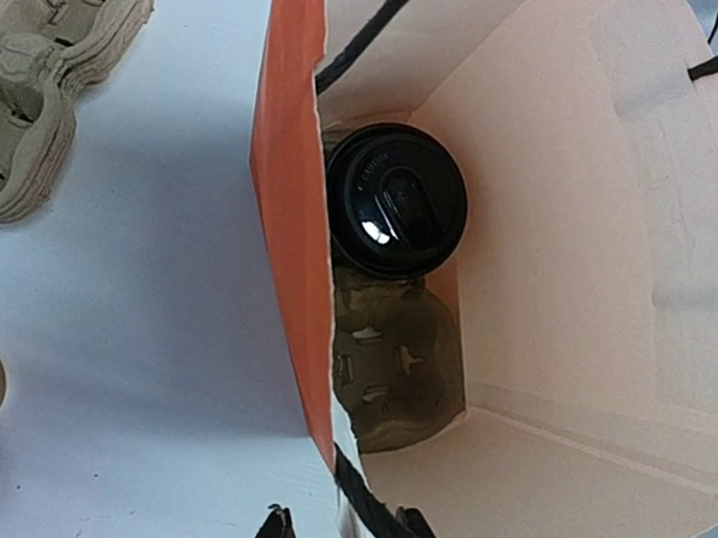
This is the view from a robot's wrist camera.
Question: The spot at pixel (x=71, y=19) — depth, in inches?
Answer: 11.3 inches.

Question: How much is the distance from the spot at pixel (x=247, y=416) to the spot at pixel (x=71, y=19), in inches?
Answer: 13.0 inches.

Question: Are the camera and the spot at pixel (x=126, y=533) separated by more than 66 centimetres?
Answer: No.

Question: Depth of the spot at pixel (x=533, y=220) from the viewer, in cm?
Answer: 23.3 centimetres.

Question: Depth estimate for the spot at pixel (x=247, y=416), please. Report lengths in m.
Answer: 0.331 metres.

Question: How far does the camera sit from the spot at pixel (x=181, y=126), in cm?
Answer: 33.9 centimetres.

